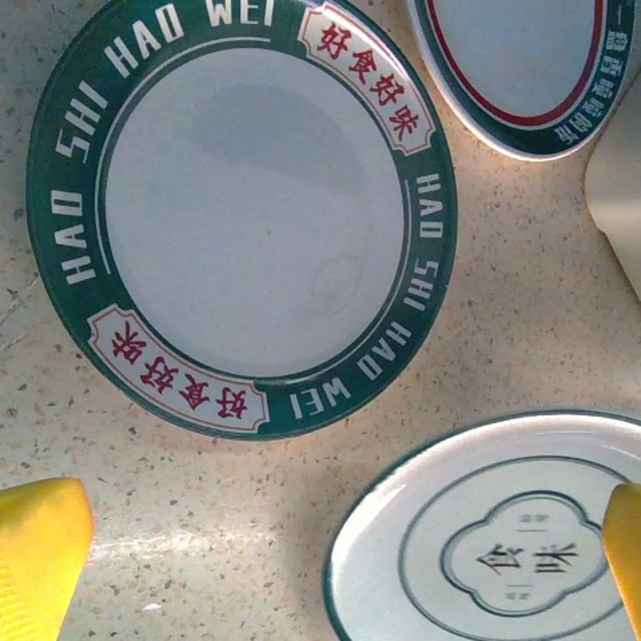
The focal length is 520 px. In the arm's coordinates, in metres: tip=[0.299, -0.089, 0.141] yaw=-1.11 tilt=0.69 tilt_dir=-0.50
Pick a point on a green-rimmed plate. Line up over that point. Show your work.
Green-rimmed plate: at (245, 221)
Going straight down, the gripper lands at: (169, 388)
Offset right in the picture ≈ 0.035 m
Offset up in the picture ≈ 0.062 m
Picture right, in the arm's axes = (cos(yaw), sin(yaw)) = (cos(-1.11), sin(-1.11)) = (0.445, -0.896)
Picture up, in the arm's axes = (-sin(yaw), cos(yaw)) = (0.896, 0.445)
Move = offset right × picture right + offset up × picture up = 0.035 × (0.445, -0.896) + 0.062 × (0.896, 0.445) = (0.071, -0.004) m
New position = tip + move = (0.299, -0.089) + (0.071, -0.004) = (0.370, -0.093) m
Length of the move = √(0.071² + (-0.004)²) = 0.071 m
Lined up before the move (within 0.02 m)? 0.071 ≥ 0.02, so no
